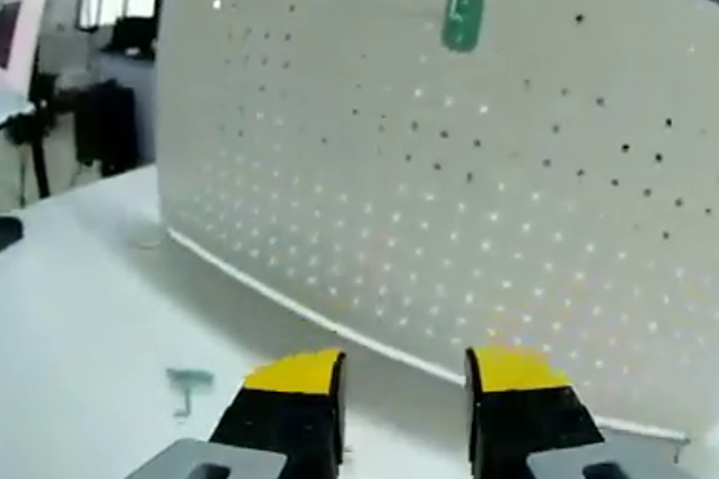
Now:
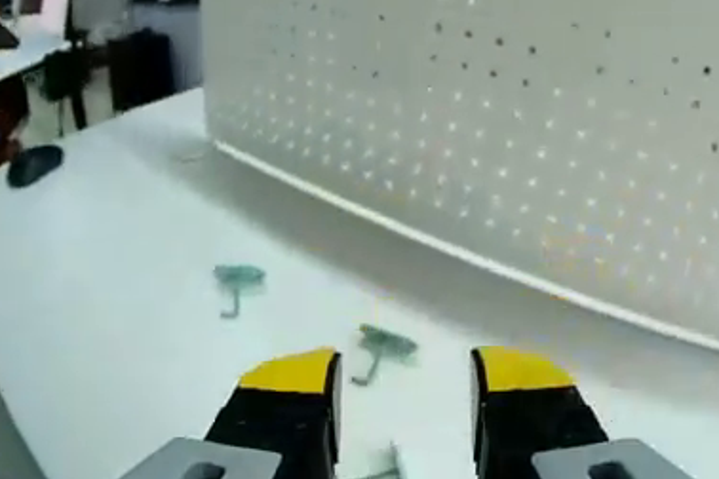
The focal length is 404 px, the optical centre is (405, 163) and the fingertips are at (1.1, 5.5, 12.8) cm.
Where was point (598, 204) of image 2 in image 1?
[544, 294]
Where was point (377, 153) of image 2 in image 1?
[323, 246]
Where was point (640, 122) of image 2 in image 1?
[588, 213]
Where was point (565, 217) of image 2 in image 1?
[511, 307]
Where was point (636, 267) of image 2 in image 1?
[583, 352]
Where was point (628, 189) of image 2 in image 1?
[575, 279]
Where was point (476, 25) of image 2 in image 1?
[422, 118]
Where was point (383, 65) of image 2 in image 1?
[331, 157]
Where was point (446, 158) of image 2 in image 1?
[389, 248]
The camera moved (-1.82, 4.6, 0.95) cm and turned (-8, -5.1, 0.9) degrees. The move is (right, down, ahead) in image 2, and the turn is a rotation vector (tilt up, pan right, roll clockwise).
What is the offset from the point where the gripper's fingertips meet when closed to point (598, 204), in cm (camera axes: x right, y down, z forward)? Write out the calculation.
Same point in image 1: (544, 294)
Lens distortion: too large to triangulate
Depth by eye ≈ 29.4 cm
Right of the camera ≈ 15.3 cm
Down from the camera ≈ 3.3 cm
From the fingertips = (right, down, depth) - fingertips = (15.3, 3.3, 29.4) - (1.1, 5.5, 12.8) = (14.2, -2.2, 16.6) cm
Between the fingers? no
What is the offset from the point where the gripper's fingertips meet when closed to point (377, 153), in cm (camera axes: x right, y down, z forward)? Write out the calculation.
Same point in image 1: (323, 246)
Lens distortion: too large to triangulate
Depth by eye ≈ 38.1 cm
Right of the camera = (x - centre x) · depth / focal length = (377 - 405) · 38.1 / 404 = -2.6 cm
Down from the camera = (y - centre y) · depth / focal length = (153 - 163) · 38.1 / 404 = -0.9 cm
From the fingertips = (right, down, depth) - fingertips = (-2.6, -0.9, 38.1) - (1.1, 5.5, 12.8) = (-3.7, -6.4, 25.3) cm
Between the fingers? no
